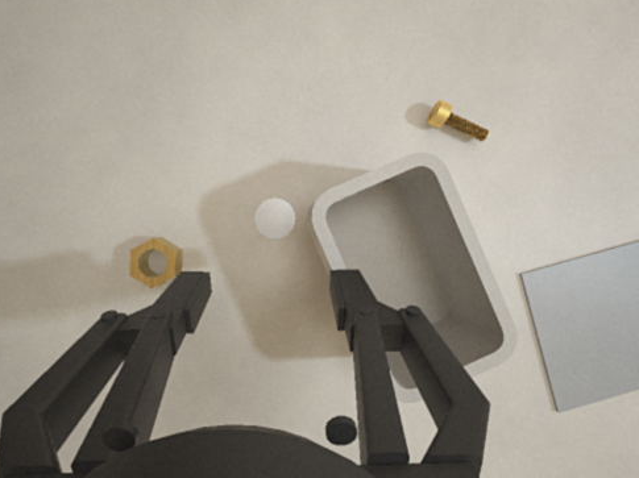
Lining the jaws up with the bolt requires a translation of 0.108 m right and 0.060 m up.
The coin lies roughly 0.073 m from the fingertips.
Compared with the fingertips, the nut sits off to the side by 0.080 m left.
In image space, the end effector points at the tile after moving down.
